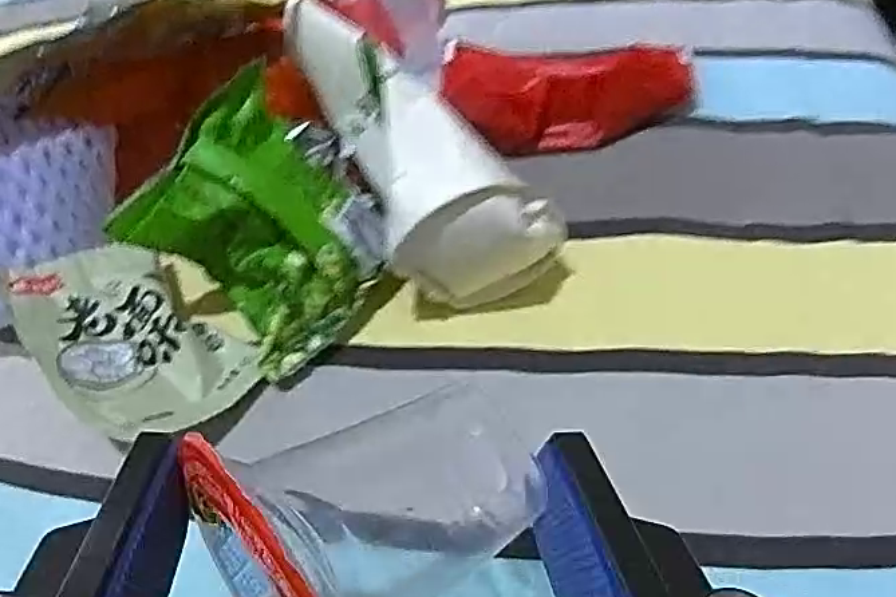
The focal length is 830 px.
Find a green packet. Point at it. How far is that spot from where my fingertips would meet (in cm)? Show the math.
Where the fingertips would meet: at (359, 476), depth ~ 12.9 cm
Green packet: at (251, 194), depth ~ 20.7 cm
Forward = object depth - fingertip depth = 20.7 - 12.9 = 7.8 cm
Right of the fingertips ~ -2.7 cm
Down from the fingertips ~ -5.0 cm
Total distance = sqrt(forward**2 + right**2 + down**2) = sqrt(7.8**2 + (-2.7)**2 + (-5.0)**2) = 9.7 cm
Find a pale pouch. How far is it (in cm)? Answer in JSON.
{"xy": [131, 348], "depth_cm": 21.8}
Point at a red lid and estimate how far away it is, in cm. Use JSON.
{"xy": [277, 584], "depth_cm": 9.4}
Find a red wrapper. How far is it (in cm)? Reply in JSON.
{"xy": [560, 93], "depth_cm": 26.3}
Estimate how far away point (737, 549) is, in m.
0.150
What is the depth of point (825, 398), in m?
0.170
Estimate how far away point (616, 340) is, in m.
0.201
